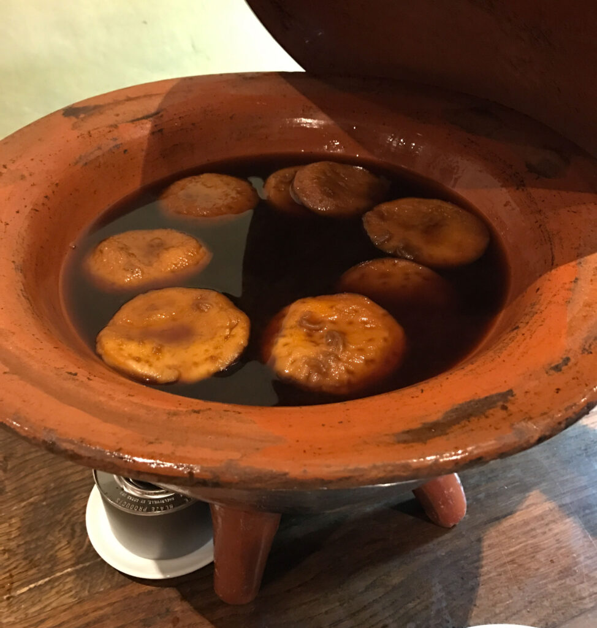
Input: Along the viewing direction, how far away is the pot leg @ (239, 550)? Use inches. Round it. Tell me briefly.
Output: About 24 inches from the camera.
